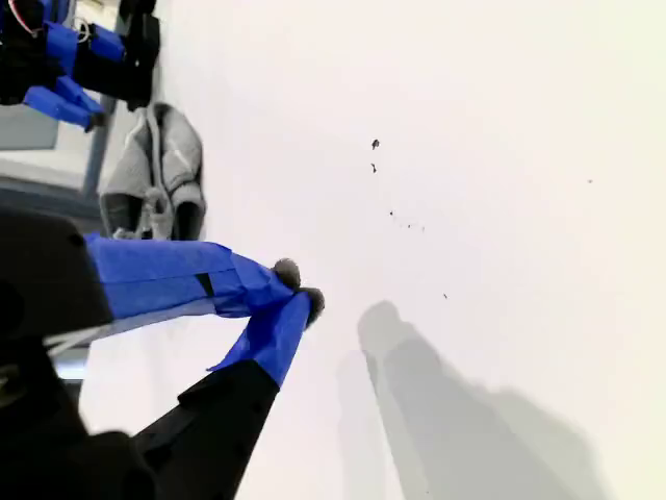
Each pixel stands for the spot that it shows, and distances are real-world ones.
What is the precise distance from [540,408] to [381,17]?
0.14 m

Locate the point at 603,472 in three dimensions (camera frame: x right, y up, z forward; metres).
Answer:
(0.050, -0.042, 0.089)

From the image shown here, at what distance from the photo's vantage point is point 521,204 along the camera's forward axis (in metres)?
0.11

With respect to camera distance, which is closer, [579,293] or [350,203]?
[579,293]

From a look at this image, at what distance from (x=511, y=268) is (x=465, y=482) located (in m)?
0.05

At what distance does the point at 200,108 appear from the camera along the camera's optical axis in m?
0.38

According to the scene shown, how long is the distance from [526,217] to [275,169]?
0.482 feet

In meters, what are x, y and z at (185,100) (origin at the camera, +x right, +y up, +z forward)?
(-0.135, 0.133, 0.421)

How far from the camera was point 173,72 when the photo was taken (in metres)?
0.48

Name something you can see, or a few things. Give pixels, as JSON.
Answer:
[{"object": "towel", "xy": [157, 172]}]

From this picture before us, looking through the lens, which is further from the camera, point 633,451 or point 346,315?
point 346,315

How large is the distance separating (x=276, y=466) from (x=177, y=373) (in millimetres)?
159

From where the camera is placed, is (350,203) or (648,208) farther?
(350,203)

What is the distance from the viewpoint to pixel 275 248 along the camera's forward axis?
0.22 meters

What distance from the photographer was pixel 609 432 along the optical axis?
0.09 m

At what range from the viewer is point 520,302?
109mm

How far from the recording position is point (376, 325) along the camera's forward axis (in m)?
0.15

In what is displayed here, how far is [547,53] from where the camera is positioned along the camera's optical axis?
112 millimetres
